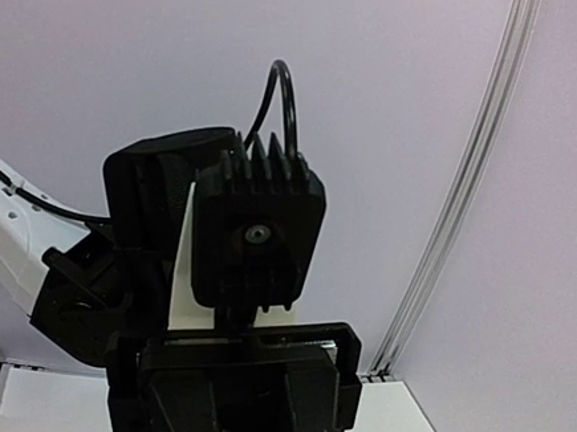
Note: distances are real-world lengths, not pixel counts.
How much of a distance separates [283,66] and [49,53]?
296 millimetres

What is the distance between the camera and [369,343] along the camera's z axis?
2.828ft

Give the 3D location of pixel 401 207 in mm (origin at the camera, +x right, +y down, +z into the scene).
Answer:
(186, -14, 734)

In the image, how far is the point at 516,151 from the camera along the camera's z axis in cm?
64.4

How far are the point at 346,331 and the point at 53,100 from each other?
1.612ft

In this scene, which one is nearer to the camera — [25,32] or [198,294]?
[198,294]

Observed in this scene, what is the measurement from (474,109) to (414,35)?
6.81 inches

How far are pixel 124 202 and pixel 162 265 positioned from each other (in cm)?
3.9

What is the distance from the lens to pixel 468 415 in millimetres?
648

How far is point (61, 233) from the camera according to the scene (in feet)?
0.844

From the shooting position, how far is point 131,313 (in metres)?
0.234

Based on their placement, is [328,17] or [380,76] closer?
[328,17]

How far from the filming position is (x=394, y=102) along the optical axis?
646 mm

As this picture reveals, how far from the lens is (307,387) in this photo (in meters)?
0.143

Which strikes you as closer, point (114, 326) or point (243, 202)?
point (243, 202)

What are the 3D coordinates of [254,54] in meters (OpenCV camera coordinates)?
(-0.043, -0.207, 0.557)

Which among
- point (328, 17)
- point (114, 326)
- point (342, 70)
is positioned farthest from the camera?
point (342, 70)

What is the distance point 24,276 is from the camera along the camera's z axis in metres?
0.238

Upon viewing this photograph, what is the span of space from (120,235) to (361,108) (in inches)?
18.85

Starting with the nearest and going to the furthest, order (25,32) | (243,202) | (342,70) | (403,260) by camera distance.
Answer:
(243,202)
(25,32)
(342,70)
(403,260)

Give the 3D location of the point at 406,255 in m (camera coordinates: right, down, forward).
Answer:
(0.210, 0.069, 0.785)

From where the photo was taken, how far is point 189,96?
555mm

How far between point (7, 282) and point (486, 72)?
28.08 inches
